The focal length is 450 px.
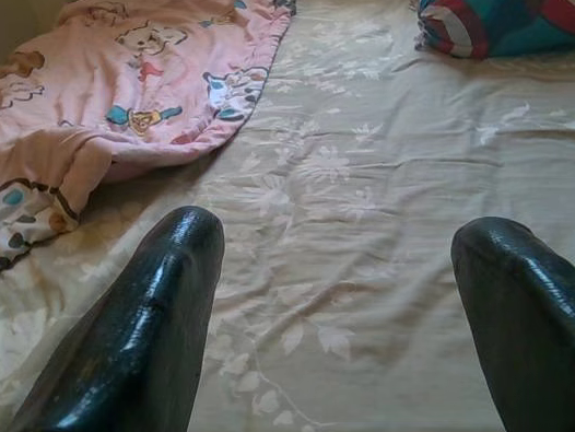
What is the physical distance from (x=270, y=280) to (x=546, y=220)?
1.103 ft

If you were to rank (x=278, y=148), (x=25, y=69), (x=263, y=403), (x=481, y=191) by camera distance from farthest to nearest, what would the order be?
(x=25, y=69) > (x=278, y=148) > (x=481, y=191) > (x=263, y=403)

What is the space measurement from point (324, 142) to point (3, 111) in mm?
579

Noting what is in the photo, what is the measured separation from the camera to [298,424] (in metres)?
0.364

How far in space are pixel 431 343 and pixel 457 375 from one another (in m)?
0.037

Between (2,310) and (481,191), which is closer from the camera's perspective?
(2,310)

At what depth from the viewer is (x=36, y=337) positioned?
17.58 inches

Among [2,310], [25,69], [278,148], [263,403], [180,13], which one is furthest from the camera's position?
[180,13]

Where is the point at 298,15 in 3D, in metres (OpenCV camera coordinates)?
(0.030, -0.527, 1.149)

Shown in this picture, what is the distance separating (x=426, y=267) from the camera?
0.475m

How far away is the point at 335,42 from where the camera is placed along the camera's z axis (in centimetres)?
99.8

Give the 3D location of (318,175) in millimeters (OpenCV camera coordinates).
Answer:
(45, -57, 628)

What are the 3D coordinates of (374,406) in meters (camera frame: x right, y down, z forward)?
(0.074, 0.161, 0.368)

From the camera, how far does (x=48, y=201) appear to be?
57.4 cm

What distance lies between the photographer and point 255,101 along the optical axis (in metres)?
0.803

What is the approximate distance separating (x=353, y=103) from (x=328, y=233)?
1.103 feet

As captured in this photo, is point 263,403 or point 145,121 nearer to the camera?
point 263,403

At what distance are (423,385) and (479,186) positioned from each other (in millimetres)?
303

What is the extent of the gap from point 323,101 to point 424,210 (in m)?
0.338

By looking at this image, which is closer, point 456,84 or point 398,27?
point 456,84

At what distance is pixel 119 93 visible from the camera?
81.5 cm

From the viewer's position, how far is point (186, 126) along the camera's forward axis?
0.731m

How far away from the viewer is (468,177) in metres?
0.588
